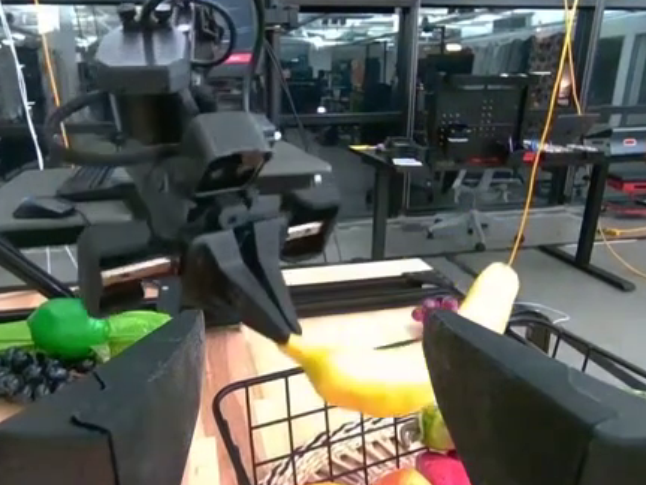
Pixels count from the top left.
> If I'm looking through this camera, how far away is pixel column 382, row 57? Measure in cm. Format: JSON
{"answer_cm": 361.2}
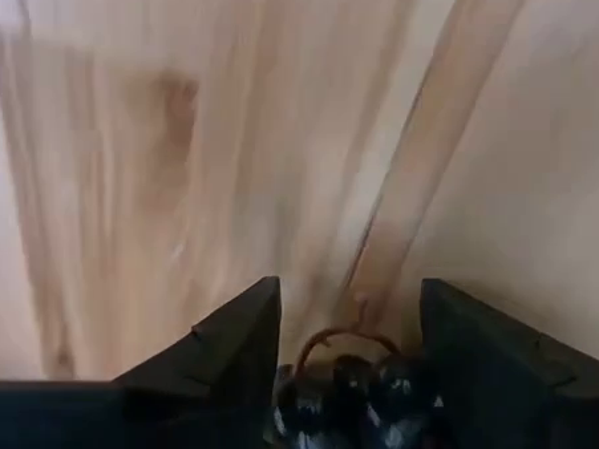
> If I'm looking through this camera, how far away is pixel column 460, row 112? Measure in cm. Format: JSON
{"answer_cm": 9.3}
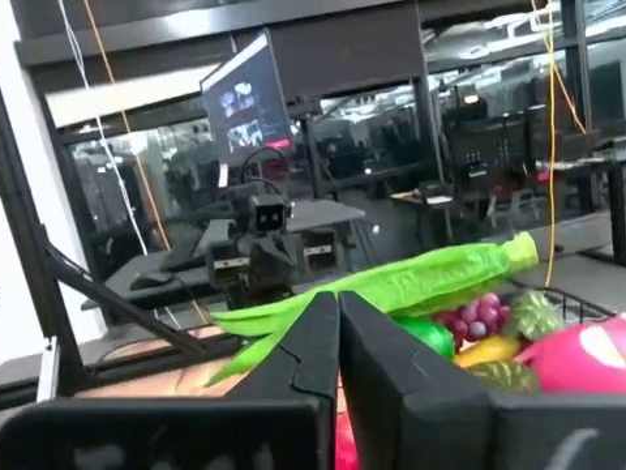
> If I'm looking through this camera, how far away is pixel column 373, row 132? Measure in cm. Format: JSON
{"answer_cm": 375.9}
